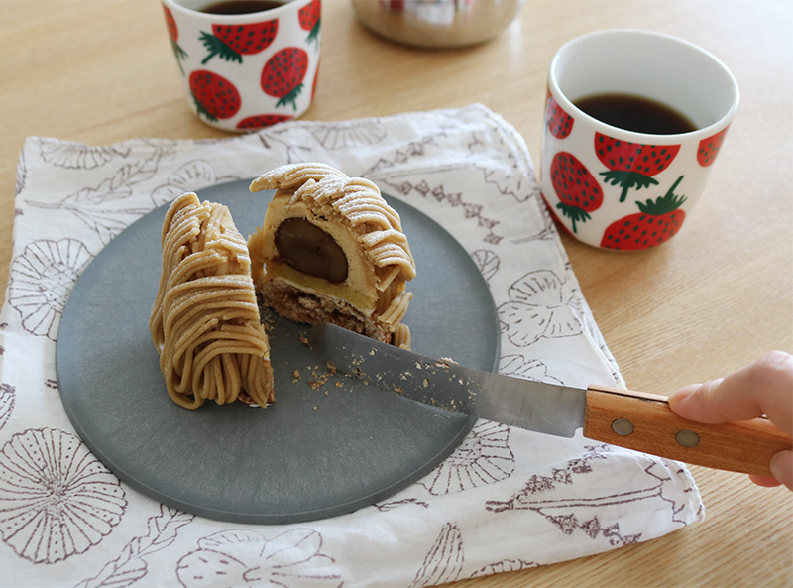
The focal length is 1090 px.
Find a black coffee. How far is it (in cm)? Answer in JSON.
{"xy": [635, 114], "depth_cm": 48.9}
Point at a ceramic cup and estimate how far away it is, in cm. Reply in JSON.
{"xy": [620, 157], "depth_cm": 45.1}
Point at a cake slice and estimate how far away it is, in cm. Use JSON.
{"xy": [208, 309], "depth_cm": 41.6}
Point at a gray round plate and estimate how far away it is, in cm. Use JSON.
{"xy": [306, 411], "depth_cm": 42.5}
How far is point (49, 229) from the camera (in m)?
0.483
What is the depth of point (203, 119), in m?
0.548
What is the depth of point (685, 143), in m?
0.442
